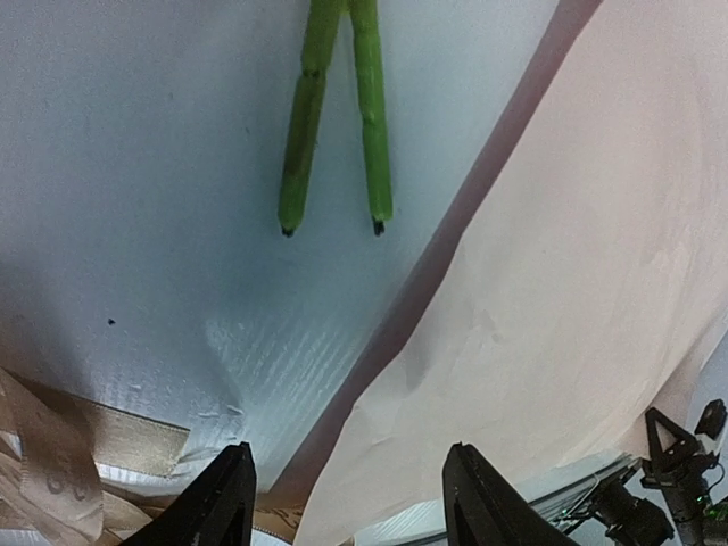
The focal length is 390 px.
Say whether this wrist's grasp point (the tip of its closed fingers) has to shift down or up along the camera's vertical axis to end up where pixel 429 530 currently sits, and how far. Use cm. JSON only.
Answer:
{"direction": "down", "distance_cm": 13.1}

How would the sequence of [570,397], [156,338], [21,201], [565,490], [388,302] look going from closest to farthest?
1. [21,201]
2. [156,338]
3. [388,302]
4. [570,397]
5. [565,490]

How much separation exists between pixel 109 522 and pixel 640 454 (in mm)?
518

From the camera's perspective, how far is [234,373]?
0.09 metres

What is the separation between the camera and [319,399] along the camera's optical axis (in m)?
0.11

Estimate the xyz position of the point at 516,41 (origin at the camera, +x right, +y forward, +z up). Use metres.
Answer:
(0.039, 0.076, 0.053)

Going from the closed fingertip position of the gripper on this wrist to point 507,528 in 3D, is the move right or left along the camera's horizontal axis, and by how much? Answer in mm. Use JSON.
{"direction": "right", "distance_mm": 27}

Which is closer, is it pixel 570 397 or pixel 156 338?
pixel 156 338

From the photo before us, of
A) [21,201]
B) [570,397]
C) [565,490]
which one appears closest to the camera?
[21,201]

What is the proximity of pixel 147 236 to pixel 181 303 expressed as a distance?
0.02 metres

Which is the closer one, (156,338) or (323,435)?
(156,338)

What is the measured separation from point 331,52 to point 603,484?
67.8cm

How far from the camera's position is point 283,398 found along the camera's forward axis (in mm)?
103

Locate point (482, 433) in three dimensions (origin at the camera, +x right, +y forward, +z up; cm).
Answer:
(6.1, 16.4, -7.9)

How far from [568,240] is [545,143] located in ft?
0.13

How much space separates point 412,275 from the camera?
0.321 feet

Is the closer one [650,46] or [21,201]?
[21,201]

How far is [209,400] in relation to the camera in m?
0.09

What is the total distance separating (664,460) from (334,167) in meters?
0.49

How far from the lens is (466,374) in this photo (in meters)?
0.13

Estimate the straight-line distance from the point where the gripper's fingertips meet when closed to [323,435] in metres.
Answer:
0.03

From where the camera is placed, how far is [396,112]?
0.246 ft

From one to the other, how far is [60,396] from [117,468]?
0.112ft

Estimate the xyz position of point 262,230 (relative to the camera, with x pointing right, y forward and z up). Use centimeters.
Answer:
(-1.9, 7.7, 0.7)

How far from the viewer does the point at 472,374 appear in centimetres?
13.3

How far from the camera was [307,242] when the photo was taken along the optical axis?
82 mm

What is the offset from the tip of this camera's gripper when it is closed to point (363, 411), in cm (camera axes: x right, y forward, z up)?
(0.3, 2.5, 0.5)
